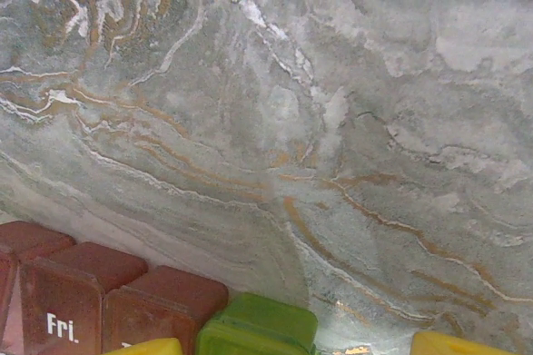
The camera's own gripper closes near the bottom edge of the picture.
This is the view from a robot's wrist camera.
**is it lined up with the red-brown lids seen at <86, 304> within 1.4 inches or not**
no

